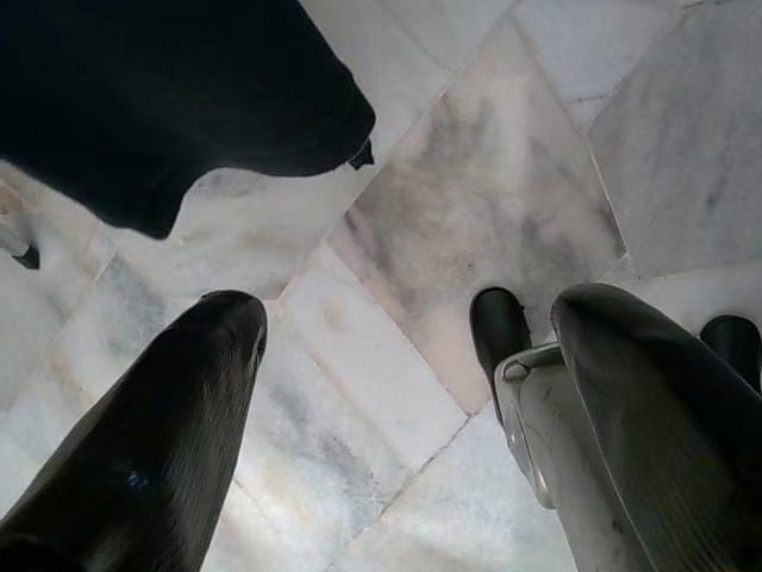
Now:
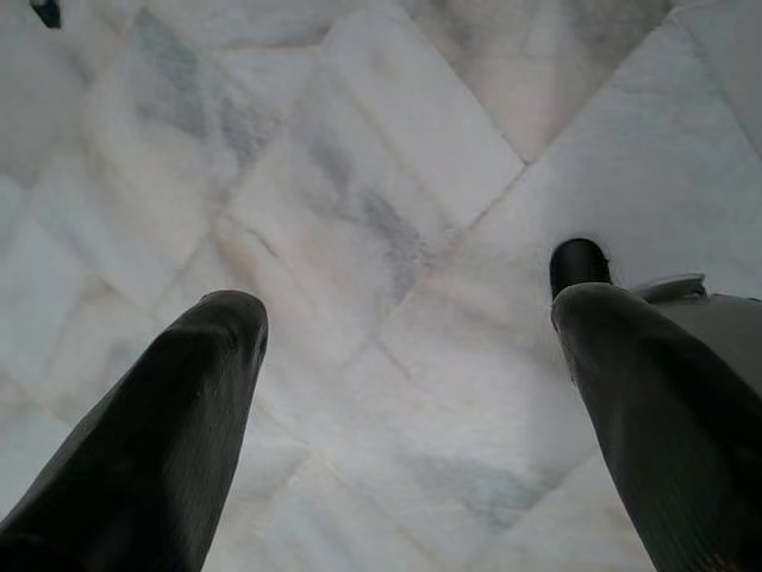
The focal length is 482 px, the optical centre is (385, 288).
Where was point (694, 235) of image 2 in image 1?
hidden
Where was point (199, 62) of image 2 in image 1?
[166, 307]
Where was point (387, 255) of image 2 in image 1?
[345, 491]
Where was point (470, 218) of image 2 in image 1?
[420, 462]
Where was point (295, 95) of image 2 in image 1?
hidden
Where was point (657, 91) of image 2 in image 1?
hidden
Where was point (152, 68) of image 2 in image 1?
[123, 309]
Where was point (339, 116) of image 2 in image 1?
[297, 364]
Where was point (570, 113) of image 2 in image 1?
hidden
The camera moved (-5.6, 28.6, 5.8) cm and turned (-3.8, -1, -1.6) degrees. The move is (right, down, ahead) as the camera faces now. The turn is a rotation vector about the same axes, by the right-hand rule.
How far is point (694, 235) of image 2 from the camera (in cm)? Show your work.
Same point in image 1: hidden, so can't triangulate
Depth by eye: about 57.0 cm
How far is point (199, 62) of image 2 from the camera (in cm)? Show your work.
Same point in image 1: (166, 307)
Lens distortion: small
Without the rotation = (166, 307) rotated by (3.8, 1, 1.6) degrees = (176, 269)
Parallax in y = 269 - 62 = 207 px
Pixels from centre = 269 - 288 = -19 px
Depth = (focal length * move down - pixels from centre * move ahead) / parallax = (482 * 28.6 - (-19) * 5.8) / 207 = (13785.2 - (-110.2)) / 207 = 13895.4 / 207 = 67.1 cm
